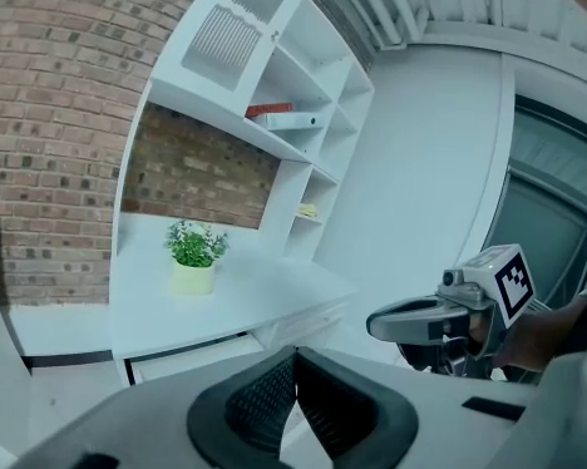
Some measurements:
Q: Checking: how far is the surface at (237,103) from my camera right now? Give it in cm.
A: ~52.9 centimetres
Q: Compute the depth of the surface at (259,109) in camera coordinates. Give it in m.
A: ~0.645 metres
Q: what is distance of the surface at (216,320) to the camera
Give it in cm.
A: ~39.0 centimetres
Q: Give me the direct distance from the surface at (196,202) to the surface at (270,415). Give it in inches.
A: ~37.4 inches
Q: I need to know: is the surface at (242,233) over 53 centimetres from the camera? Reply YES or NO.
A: YES
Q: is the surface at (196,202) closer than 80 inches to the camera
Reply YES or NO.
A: YES
